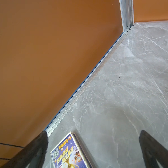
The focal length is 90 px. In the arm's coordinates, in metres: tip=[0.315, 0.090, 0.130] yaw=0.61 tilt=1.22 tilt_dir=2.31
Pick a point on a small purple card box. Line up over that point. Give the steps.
Small purple card box: pixel (69, 151)
Going straight down, the gripper lands at: (113, 153)
Error right in the image ≈ -0.087 m
Error up in the image ≈ 0.007 m
Image right, in the arm's axes = (cos(yaw), sin(yaw)) = (cos(0.61), sin(0.61)) = (0.820, 0.573)
Image up, in the arm's axes = (-sin(yaw), cos(yaw)) = (-0.573, 0.820)
Move = error right × image right + error up × image up = -0.087 × (0.820, 0.573) + 0.007 × (-0.573, 0.820) = (-0.075, -0.044) m
Goal = tip + move = (0.315, 0.090) + (-0.075, -0.044) = (0.240, 0.046) m
Distance to move = √((-0.075)² + (-0.044)²) = 0.087 m
Lined up to begin with (within 0.02 m)? 0.087 ≥ 0.02, so no
